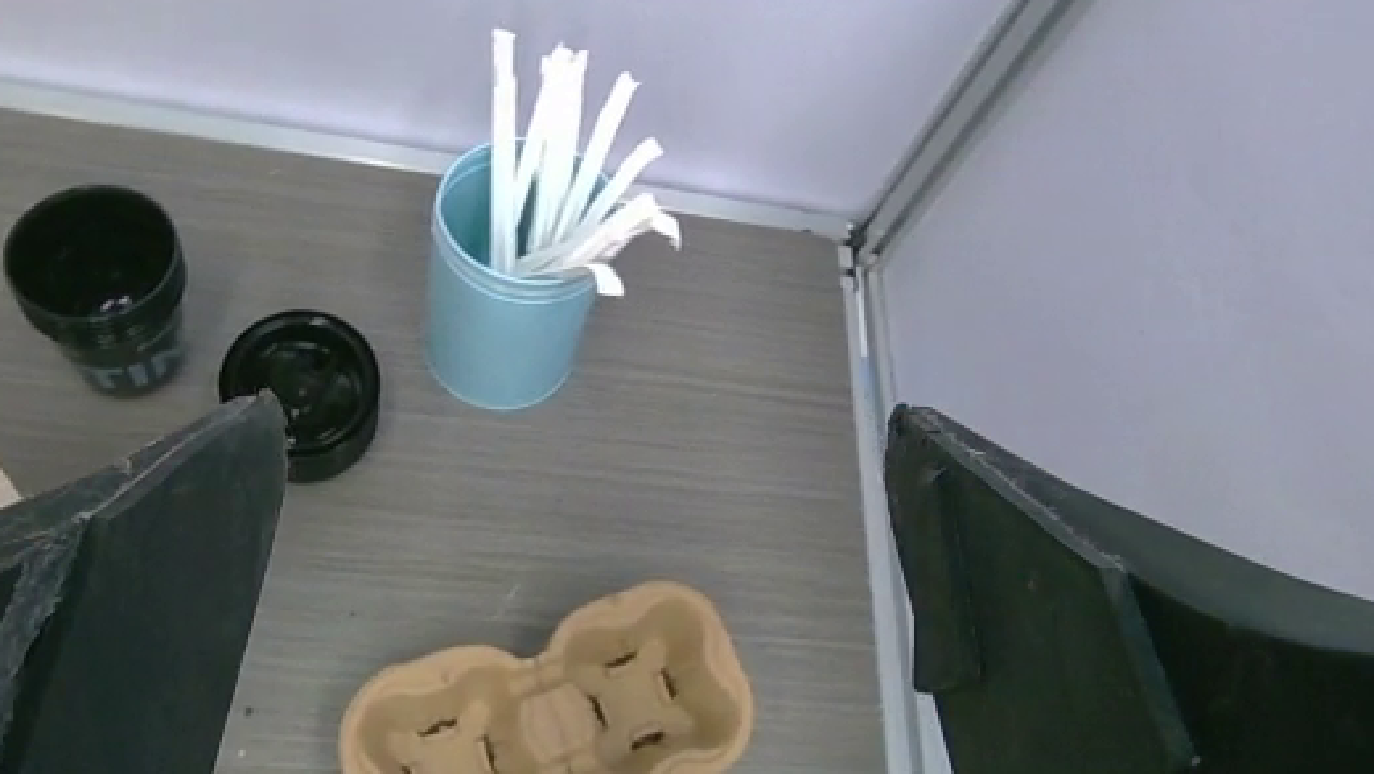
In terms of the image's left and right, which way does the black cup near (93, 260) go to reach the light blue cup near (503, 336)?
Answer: right
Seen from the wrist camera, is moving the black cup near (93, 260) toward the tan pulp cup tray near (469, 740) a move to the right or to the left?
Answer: right
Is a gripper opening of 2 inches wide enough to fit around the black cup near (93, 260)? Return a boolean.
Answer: false
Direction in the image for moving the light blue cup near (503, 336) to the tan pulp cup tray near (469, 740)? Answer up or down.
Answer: down
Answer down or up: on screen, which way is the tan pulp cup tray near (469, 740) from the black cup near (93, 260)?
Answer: down
